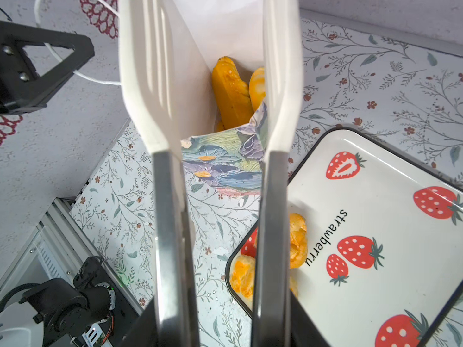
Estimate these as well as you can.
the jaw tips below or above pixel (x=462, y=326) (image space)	above
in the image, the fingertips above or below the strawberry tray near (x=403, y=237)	below
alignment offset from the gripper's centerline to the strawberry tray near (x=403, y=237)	28.2 cm right, 15.7 cm down
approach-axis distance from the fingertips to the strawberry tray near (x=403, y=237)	18.3 cm
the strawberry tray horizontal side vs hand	right
